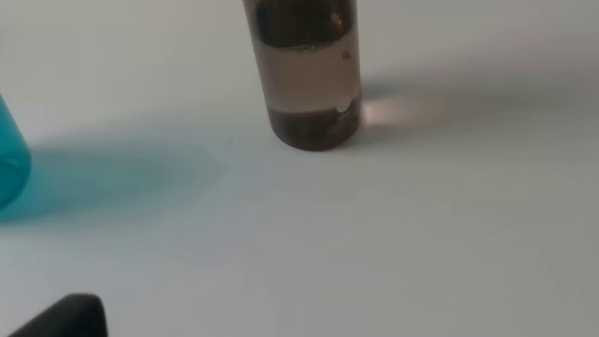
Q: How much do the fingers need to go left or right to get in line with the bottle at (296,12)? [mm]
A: left by 36
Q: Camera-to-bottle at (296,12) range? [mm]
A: 402
